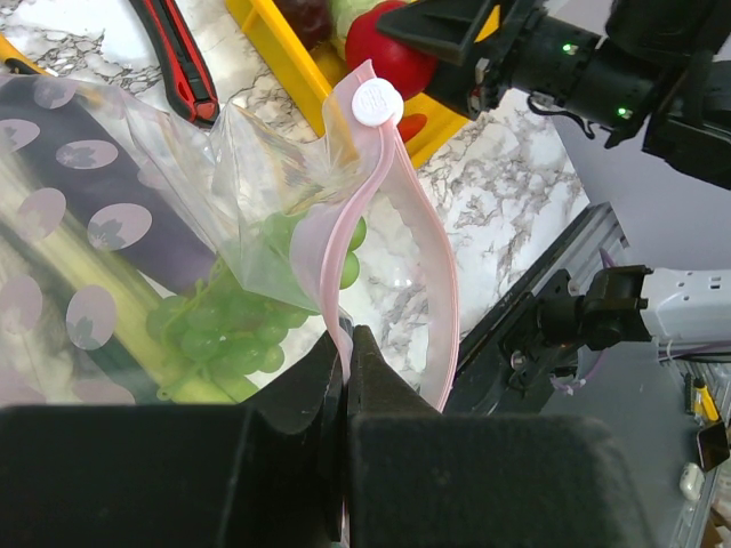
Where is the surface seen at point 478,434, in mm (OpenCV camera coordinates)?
(8, 11, 32)

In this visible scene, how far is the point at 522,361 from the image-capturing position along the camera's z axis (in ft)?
1.876

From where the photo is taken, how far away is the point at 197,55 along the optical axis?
37.9 centimetres

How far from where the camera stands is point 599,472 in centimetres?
3.0

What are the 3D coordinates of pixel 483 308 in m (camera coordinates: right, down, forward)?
(0.145, 0.037, 0.562)

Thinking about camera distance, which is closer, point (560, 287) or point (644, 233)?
point (560, 287)

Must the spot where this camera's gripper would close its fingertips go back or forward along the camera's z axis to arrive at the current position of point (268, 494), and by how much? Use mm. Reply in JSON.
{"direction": "back", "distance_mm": 102}

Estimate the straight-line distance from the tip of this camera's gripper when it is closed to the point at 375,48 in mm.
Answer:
295

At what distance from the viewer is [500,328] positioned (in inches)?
22.50

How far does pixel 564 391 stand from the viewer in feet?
2.042

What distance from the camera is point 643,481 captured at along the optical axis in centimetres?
71.3

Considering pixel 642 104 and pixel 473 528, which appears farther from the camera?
pixel 642 104

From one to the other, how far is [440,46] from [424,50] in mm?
17

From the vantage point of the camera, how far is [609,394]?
695 mm

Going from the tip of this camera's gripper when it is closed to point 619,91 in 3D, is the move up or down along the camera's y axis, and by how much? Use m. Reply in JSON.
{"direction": "up", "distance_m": 0.156}

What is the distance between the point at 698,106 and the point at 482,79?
147 mm

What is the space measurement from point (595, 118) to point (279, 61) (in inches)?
11.13

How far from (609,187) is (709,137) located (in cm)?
51.4

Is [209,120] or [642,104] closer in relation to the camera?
[642,104]

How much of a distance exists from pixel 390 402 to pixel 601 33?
2.556ft

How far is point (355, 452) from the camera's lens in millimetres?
31

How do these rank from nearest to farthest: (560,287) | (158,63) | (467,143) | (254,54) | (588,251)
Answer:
(158,63) < (254,54) < (467,143) < (560,287) < (588,251)

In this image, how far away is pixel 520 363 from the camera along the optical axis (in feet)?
1.867

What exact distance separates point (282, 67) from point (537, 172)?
0.435 meters

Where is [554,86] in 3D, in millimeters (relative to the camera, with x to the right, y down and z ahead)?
(144, -150, 344)

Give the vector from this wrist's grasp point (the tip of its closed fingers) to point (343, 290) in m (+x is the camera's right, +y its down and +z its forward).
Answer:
(-0.019, -0.008, 0.297)

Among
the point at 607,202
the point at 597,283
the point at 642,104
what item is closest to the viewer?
the point at 642,104
